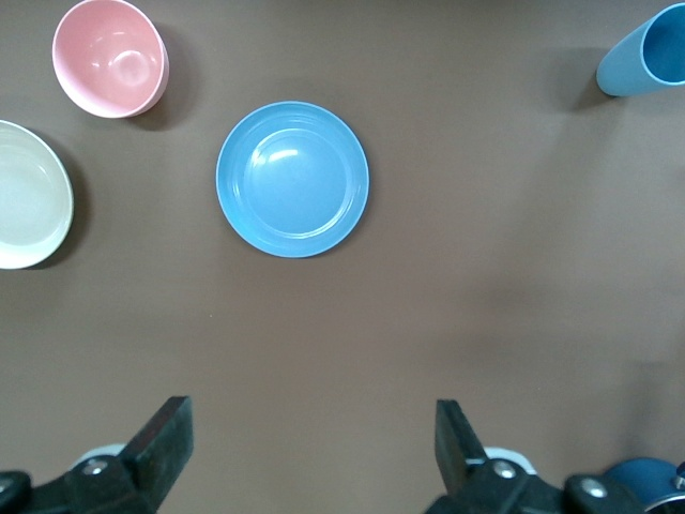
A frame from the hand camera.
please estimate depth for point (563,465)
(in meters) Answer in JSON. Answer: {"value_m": 0.610}
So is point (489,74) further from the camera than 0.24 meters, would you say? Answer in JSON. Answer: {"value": true}
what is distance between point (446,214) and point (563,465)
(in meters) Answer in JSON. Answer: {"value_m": 0.415}
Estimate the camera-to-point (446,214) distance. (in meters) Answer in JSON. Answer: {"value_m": 0.559}
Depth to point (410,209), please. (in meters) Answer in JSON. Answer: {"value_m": 0.560}
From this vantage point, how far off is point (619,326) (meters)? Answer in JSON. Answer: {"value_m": 0.573}
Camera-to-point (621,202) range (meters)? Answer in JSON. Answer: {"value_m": 0.546}
